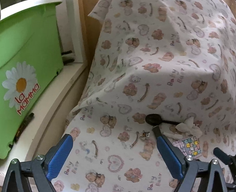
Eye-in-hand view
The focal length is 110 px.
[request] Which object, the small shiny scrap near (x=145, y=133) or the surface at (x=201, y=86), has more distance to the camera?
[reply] The small shiny scrap near (x=145, y=133)
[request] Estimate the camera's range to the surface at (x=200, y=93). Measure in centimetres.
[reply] 16.3 cm
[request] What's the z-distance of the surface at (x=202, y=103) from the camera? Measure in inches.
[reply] 7.0 in
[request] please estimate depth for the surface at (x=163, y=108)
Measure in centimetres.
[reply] 21.3 cm
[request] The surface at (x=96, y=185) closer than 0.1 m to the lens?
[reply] No
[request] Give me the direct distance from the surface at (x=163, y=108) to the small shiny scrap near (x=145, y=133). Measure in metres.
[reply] 0.068 m
